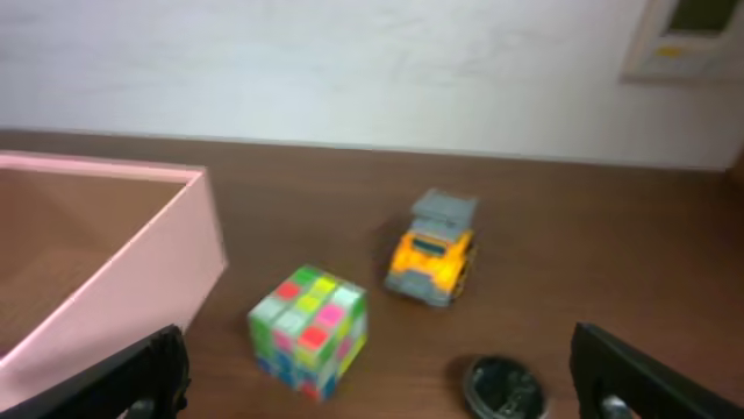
Euclidean distance, fingertips → the multicoloured puzzle cube, in centimetres?
15.7 cm

